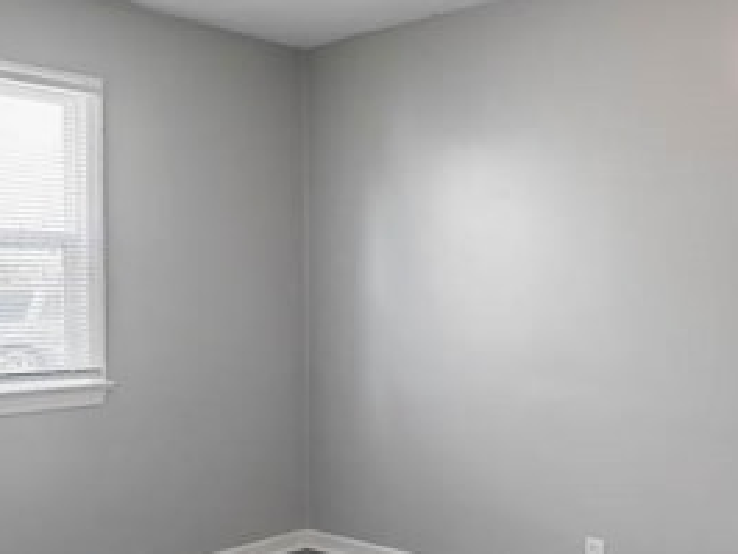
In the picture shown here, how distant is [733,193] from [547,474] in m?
1.34

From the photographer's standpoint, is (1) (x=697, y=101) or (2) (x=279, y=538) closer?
(1) (x=697, y=101)

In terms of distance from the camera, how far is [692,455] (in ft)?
11.2

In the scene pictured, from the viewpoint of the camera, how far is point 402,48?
4.51 m

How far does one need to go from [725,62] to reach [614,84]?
447 mm

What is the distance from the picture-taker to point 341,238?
4789 mm

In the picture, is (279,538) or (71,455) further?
(279,538)

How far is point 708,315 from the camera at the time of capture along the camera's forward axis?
11.1ft

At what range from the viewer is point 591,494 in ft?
12.2

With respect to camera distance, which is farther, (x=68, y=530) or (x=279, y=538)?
(x=279, y=538)

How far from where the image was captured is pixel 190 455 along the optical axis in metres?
4.44

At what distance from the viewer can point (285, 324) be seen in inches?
192

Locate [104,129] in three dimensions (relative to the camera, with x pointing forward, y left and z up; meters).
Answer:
(4.18, 1.08, 0.59)

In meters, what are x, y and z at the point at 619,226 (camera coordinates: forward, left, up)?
(3.65, -0.96, 0.19)

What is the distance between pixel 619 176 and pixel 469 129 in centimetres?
80

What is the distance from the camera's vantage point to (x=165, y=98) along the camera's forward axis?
4.42 m

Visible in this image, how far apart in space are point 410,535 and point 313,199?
1740 millimetres

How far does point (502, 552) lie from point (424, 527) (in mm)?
458

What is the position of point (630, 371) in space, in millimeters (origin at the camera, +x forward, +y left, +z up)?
(3601, -1002, -363)

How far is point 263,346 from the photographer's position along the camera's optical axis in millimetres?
4760

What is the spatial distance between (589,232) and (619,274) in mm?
216
